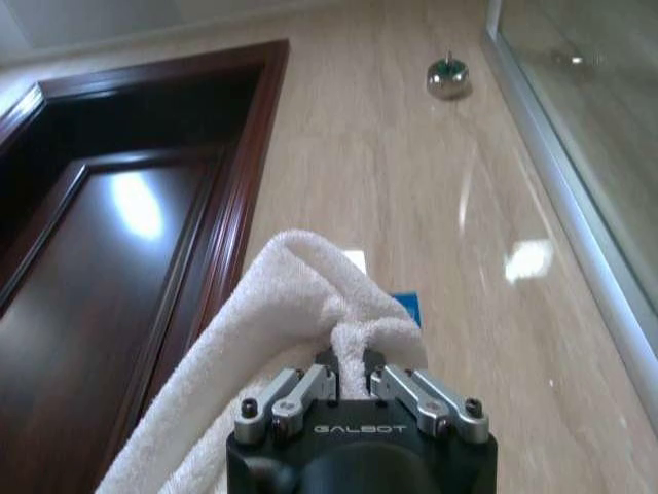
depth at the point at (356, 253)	54 centimetres
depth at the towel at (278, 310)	22 centimetres
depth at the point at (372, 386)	18 centimetres
